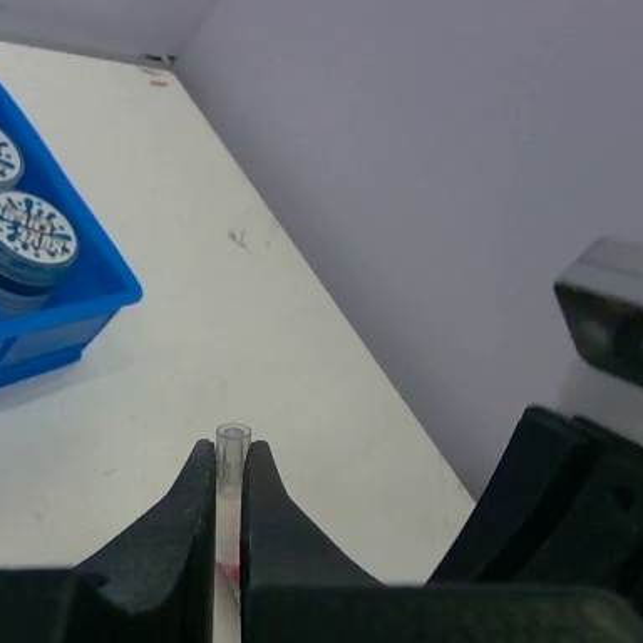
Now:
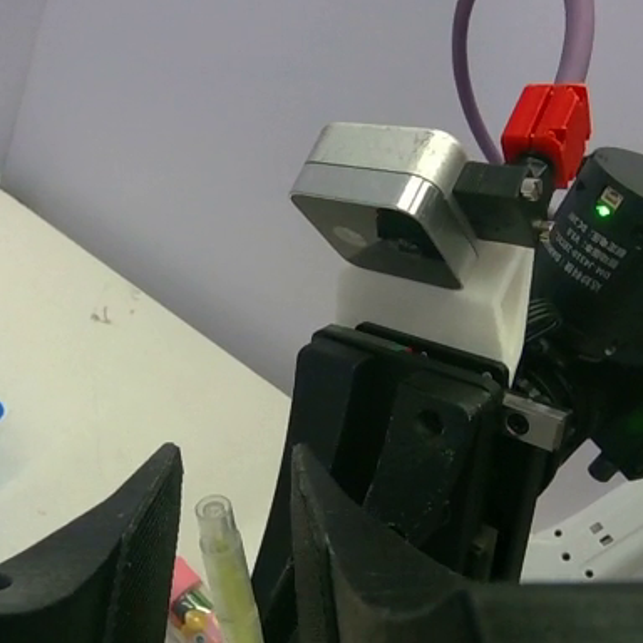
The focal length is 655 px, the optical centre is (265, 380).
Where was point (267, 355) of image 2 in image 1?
[384, 338]
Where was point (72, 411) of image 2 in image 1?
[189, 323]
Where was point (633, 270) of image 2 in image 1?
moved
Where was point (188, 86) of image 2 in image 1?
[413, 28]
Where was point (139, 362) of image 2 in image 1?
[263, 298]
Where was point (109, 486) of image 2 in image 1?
[206, 415]
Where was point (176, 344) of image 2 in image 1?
[302, 293]
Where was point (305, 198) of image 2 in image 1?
moved
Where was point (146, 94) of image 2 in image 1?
[363, 23]
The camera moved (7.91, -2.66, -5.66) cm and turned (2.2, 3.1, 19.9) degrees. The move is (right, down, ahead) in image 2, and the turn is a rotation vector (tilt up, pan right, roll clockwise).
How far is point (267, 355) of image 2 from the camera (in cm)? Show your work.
Match in image 1: (384, 338)
Lens distortion: small
Corrected for the turn = (384, 338) rotated by (-2.2, -3.1, -19.9) degrees = (331, 331)
Shift in x = 331 - 267 = 64 px
Pixels from centre = 331 - 265 = 66 px
Depth = (focal length * move right - pixels from centre * move ahead) / shift = (655 * 7.91 - 66 * (-5.66)) / 64 = (5181.05 - (-373.56)) / 64 = 5554.61 / 64 = 86.8 cm
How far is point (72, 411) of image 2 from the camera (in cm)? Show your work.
Match in image 1: (189, 323)
Lens distortion: small
Corrected for the turn = (189, 323) rotated by (-2.2, -3.1, -19.9) degrees = (143, 383)
Shift in x = 143 - 72 = 71 px
Pixels from centre = 143 - 265 = -122 px
Depth = (focal length * move right - pixels from centre * move ahead) / shift = (655 * 7.91 - (-122) * (-5.66)) / 71 = (5181.05 - 690.52) / 71 = 4490.53 / 71 = 63.2 cm
